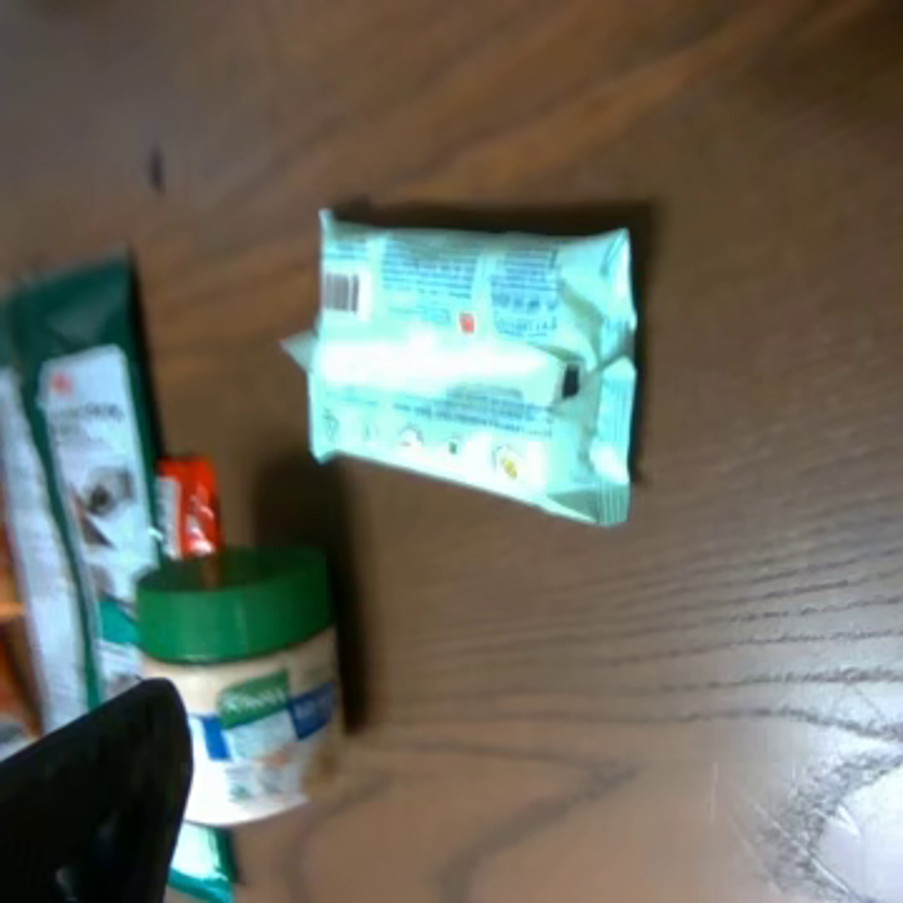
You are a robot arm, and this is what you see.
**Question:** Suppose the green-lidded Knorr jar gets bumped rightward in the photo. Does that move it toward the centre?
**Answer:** yes

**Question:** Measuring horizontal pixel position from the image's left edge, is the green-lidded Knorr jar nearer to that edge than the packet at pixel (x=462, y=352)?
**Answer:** yes

